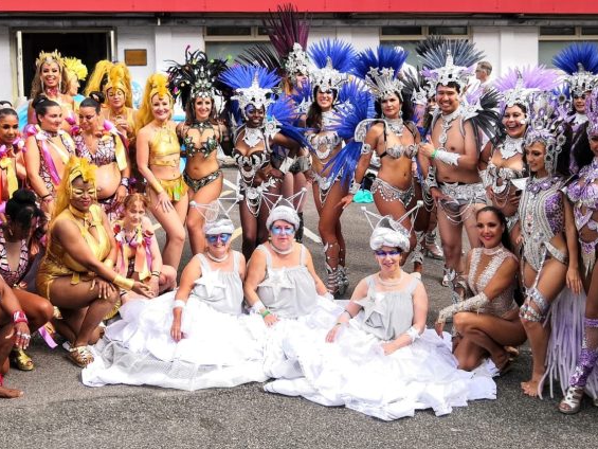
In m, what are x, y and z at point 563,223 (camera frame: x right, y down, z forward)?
(1.50, 0.00, 5.54)

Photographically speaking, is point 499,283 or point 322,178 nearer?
point 499,283

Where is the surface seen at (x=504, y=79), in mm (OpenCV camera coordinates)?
(1616, -1144, 7634)

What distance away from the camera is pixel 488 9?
17187mm

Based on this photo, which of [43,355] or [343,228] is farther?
[343,228]

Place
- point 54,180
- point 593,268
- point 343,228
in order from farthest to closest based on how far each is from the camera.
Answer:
point 343,228 → point 54,180 → point 593,268

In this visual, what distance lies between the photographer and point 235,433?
4939 millimetres

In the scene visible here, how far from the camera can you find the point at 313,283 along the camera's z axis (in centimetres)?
648

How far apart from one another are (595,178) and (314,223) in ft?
21.0

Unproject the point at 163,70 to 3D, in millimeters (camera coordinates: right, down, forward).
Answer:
(-2305, -2626, 15919)

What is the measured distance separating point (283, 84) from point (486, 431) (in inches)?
196

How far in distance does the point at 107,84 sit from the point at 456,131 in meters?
3.18

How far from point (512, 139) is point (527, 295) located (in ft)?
5.55

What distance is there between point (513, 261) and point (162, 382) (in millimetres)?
2273

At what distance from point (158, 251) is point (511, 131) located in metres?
2.72

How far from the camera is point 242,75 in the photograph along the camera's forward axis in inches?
312

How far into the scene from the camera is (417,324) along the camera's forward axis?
19.3 feet

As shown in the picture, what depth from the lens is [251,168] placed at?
25.9 feet

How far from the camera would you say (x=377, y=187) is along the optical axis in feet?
25.7

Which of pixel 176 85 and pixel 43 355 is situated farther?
pixel 176 85

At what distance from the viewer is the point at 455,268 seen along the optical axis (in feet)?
25.7

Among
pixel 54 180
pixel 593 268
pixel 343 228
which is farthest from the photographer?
pixel 343 228

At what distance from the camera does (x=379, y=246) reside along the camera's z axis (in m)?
5.93
